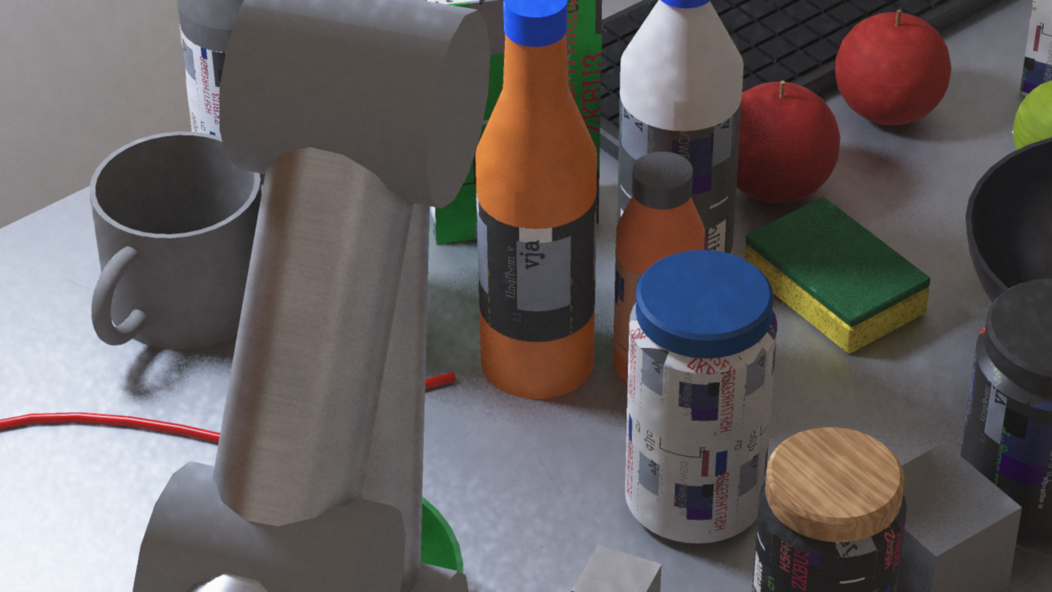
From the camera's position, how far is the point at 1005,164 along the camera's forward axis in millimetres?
1416

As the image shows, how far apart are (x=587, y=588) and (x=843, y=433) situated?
0.482 ft

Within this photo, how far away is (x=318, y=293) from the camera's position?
2.828ft

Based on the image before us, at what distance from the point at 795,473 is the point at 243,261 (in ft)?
1.205

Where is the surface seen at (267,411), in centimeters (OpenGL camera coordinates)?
(-8.5, -3.8, -86.5)

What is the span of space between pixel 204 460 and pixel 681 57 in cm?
31.7

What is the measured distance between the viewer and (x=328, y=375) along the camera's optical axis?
865 mm

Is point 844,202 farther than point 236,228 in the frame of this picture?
Yes

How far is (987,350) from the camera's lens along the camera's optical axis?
124.7 centimetres

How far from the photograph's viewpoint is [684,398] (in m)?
1.222

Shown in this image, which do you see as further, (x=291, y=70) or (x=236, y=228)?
(x=236, y=228)

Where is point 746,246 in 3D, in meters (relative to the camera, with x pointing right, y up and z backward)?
(0.120, 0.027, -1.433)

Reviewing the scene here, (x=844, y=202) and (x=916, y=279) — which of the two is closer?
(x=916, y=279)

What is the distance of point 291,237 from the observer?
86.5 centimetres

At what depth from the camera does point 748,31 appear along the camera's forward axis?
5.206ft

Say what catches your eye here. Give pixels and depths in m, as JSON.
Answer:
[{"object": "bottle", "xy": [536, 215], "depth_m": 1.289}, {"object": "jar", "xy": [830, 515], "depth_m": 1.130}]

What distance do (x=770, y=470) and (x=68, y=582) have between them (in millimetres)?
357

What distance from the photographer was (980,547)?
1.231 m
